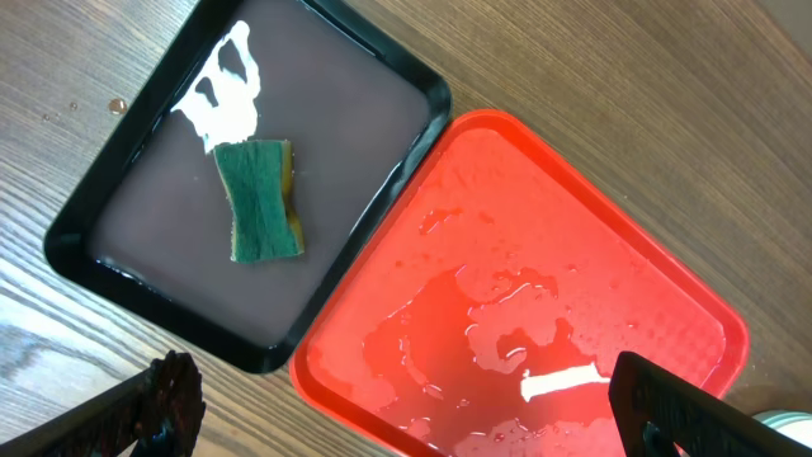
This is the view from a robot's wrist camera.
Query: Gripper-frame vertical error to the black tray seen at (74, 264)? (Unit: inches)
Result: 3.3in down.
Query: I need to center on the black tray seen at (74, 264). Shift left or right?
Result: Left.
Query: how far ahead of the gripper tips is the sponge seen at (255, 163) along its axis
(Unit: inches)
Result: About 8.8in.
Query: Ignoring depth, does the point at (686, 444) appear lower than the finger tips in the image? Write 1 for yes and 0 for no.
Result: 1.
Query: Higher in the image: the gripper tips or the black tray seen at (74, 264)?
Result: The black tray seen at (74, 264).
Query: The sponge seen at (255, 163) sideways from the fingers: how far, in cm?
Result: 11.2cm to the left.
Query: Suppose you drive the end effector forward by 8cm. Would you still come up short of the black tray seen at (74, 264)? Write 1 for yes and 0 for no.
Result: 1
